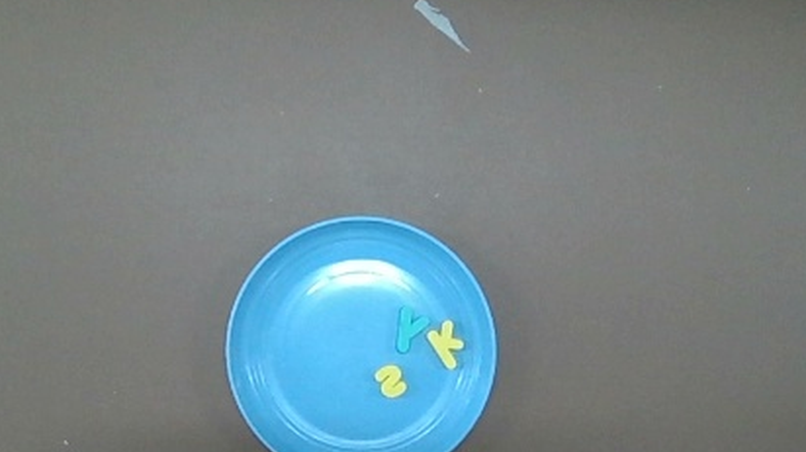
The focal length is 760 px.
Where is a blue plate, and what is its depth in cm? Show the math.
Location: (360, 353)
Edges: (266, 255), (456, 445)
Span in the image = sqrt((456 - 266)^2 + (445 - 255)^2) = 269 px
Actual span: about 19.7 cm
Depth = focal length * actual span / span in the image = 760 * 19.7 / 269 = 55.7 cm
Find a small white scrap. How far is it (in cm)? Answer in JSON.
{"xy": [425, 10], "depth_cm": 56.9}
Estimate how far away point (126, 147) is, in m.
0.577
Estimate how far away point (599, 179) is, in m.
0.572
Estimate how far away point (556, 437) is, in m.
0.582
